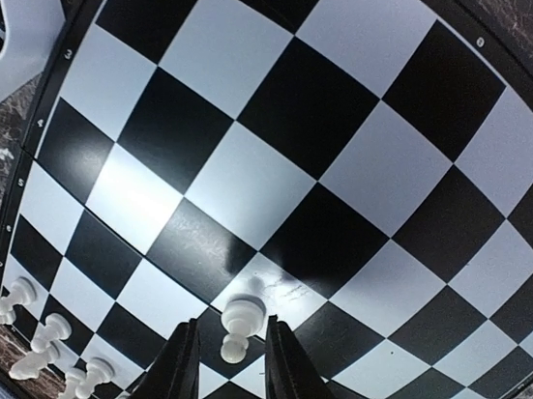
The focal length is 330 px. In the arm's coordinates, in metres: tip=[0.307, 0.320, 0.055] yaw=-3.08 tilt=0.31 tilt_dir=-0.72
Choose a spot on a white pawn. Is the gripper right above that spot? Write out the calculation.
White pawn: at (238, 316)
Spot straight below the gripper: (246, 295)
Error right in the image ≈ -0.003 m
Error up in the image ≈ -0.009 m
Image right, in the arm's axes = (cos(yaw), sin(yaw)) = (cos(-3.08), sin(-3.08)) = (-0.998, -0.062)
Image up, in the arm's axes = (-sin(yaw), cos(yaw)) = (0.062, -0.998)
Move = error right · image right + error up · image up = -0.003 · (-0.998, -0.062) + (-0.009) · (0.062, -0.998) = (0.002, 0.009) m
New position = tip + move = (0.307, 0.320) + (0.002, 0.009) = (0.309, 0.329) m
Length of the move = √(0.002² + 0.009²) = 0.009 m
Lined up (within 0.02 m)? 0.009 < 0.02, so yes
